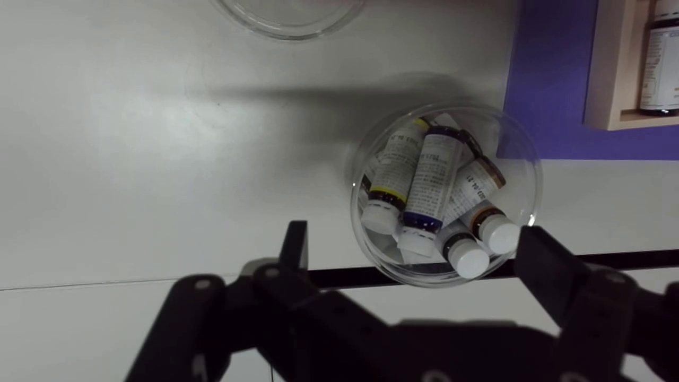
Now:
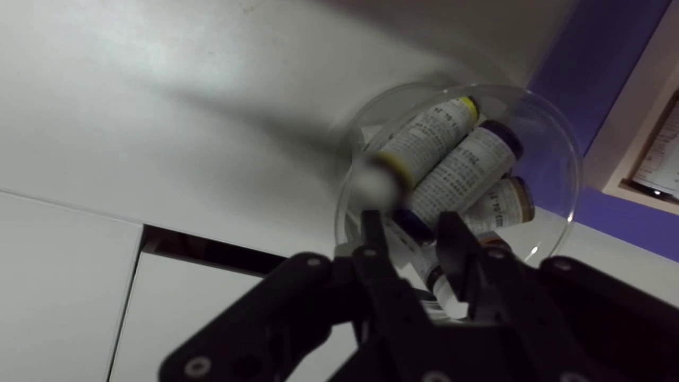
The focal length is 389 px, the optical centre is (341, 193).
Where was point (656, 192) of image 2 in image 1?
[665, 111]
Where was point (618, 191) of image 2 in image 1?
[622, 124]
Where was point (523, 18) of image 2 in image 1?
[483, 26]
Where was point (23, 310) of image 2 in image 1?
hidden
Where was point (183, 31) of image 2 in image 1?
[249, 136]
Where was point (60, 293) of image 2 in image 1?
hidden
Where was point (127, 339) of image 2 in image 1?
hidden
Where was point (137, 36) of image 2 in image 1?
[223, 151]
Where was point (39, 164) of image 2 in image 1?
[189, 254]
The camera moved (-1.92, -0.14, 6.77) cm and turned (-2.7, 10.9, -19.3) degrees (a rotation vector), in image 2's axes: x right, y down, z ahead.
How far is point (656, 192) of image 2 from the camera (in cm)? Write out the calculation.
Same point in image 1: (665, 111)
Lens distortion: small
Corrected for the turn = (665, 111) rotated by (2.7, -10.9, 19.3) degrees = (568, 191)
Parallax in x = 568 - 656 = -88 px
Pixels from centre = 568 - 341 = 227 px
Depth = (focal length · move right - pixels from centre · move ahead) / parallax = (389 · (-1.92) - 227 · 6.77) / (-88) = (-746.88 - 1536.79) / (-88) = -2283.67 / (-88) = 26.0 cm
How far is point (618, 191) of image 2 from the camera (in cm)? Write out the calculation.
Same point in image 1: (622, 124)
Lens distortion: small
Corrected for the turn = (622, 124) rotated by (2.7, -10.9, 19.3) degrees = (532, 189)
Parallax in x = 532 - 618 = -86 px
Pixels from centre = 532 - 341 = 191 px
Depth = (focal length · move right - pixels from centre · move ahead) / parallax = (389 · (-1.92) - 191 · 6.77) / (-86) = (-746.88 - 1293.07) / (-86) = -2039.95 / (-86) = 23.7 cm
